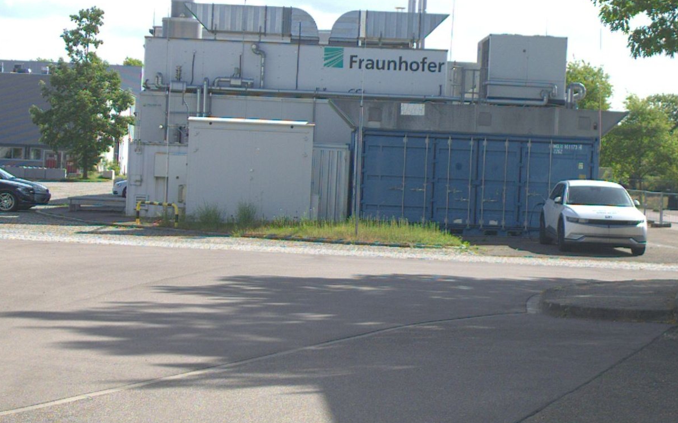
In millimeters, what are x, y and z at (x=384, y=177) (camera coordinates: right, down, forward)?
(1130, -843, 48518)

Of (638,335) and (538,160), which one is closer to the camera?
(638,335)

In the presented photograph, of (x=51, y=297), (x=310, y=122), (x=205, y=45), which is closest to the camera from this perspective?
(x=51, y=297)

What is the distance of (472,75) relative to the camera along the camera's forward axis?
58.6 m

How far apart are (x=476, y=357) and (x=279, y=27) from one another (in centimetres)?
3908

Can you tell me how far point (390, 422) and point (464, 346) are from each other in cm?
568

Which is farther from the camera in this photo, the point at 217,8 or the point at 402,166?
the point at 217,8

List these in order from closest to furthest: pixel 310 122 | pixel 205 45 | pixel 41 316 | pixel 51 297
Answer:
pixel 41 316 < pixel 51 297 < pixel 310 122 < pixel 205 45

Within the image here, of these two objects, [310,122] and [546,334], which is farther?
[310,122]

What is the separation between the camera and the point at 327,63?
180ft

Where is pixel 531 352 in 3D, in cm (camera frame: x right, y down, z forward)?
(168, 123, 1696)

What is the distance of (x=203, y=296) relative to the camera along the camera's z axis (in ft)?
71.1

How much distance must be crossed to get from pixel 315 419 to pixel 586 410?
1864mm

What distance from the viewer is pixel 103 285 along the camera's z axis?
888 inches

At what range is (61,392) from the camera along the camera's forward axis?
13.4m

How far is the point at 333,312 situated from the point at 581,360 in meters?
4.89

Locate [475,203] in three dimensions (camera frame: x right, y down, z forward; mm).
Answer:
(3412, -207, 48587)

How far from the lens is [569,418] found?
12.3 m

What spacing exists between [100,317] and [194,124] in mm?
35532

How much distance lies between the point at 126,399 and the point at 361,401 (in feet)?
5.26

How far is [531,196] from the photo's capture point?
48610 mm

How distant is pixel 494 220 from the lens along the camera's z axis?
48593 mm

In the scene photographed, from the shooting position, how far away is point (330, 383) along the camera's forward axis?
562 inches
